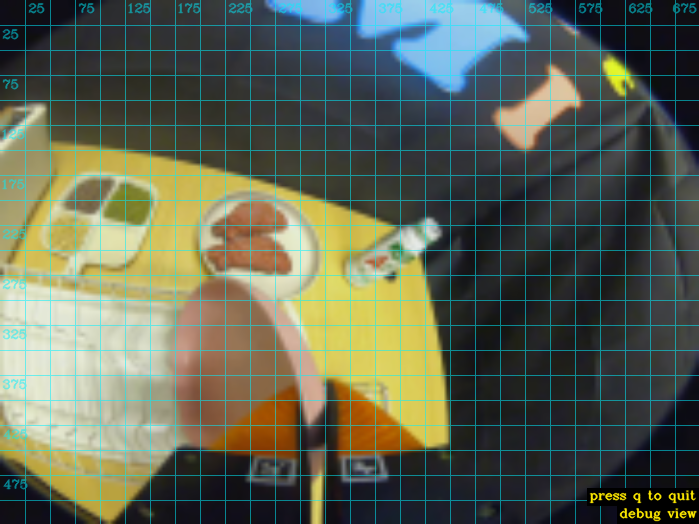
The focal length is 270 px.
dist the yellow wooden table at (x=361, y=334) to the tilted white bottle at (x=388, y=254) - 16.7cm
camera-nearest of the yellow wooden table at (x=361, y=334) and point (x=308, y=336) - point (x=308, y=336)
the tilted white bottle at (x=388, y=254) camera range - 42.7cm
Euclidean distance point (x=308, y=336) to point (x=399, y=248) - 20.7cm
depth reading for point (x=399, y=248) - 41.4cm
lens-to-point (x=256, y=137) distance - 41.8cm
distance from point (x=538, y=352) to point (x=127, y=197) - 104.4cm
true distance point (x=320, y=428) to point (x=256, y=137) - 48.7cm
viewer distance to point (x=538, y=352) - 63.1cm
